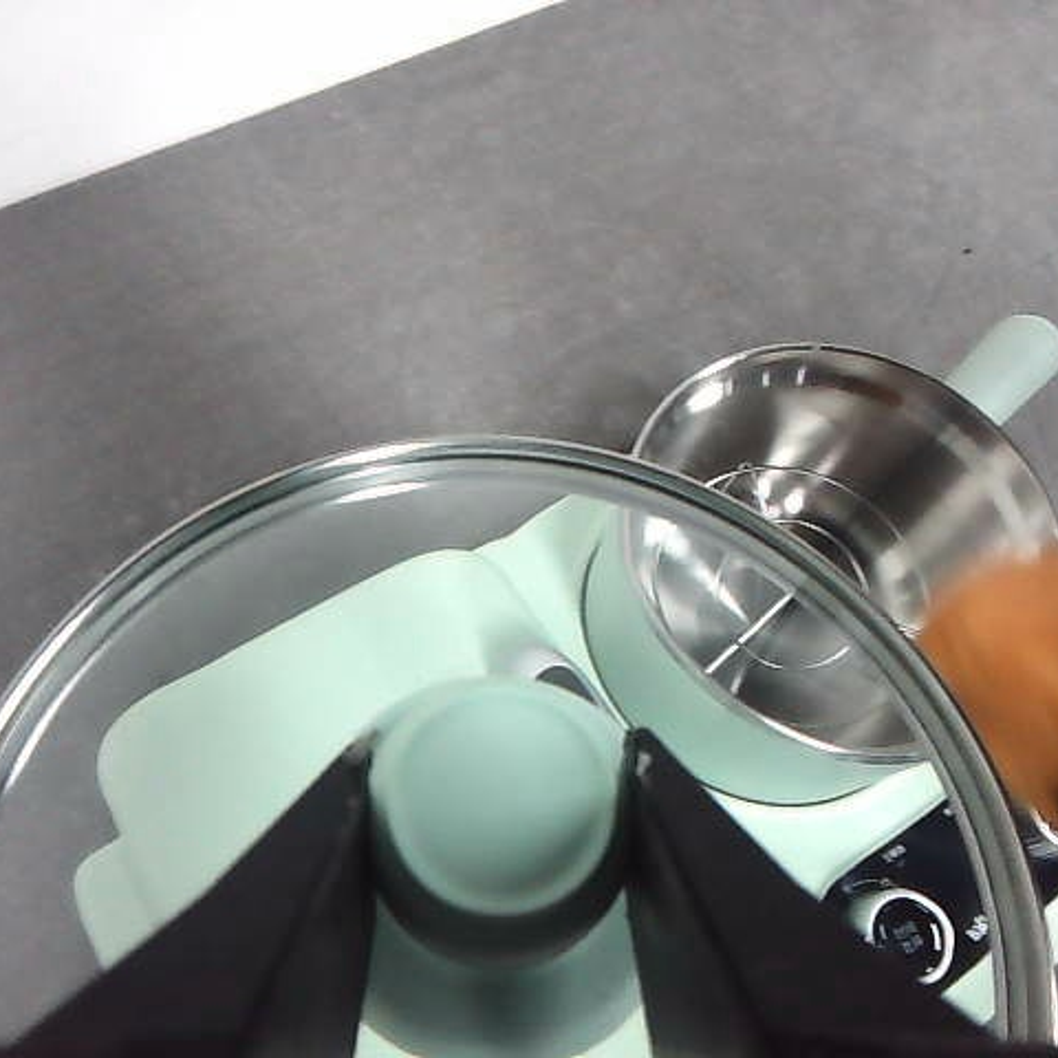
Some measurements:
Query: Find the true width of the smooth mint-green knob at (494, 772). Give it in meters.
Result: ~0.026 meters.
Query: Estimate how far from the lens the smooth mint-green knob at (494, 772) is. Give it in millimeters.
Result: ~112 millimeters.
